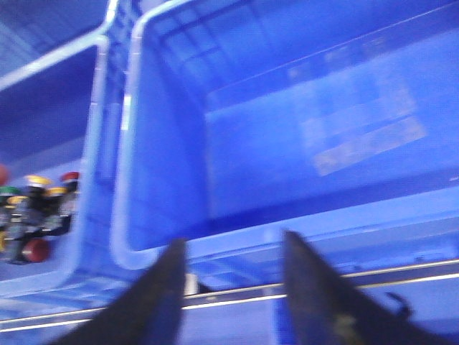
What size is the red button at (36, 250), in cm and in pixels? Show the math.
Physical span ~ 4.5 cm
Edge pixels: (22, 250), (49, 250)
Span in the image = 49 - 22 = 27 px
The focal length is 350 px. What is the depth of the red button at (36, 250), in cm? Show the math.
Distance from the camera = focal length * physical span / span in the image = 350 * 4.5 / 27 = 58.3 cm
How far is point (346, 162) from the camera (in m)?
0.424
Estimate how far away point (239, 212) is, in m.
0.457
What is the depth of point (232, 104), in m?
0.541
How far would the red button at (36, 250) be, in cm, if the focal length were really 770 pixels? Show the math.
Distance from the camera = focal length * physical span / span in the image = 770 * 4.5 / 27 = 128.3 cm
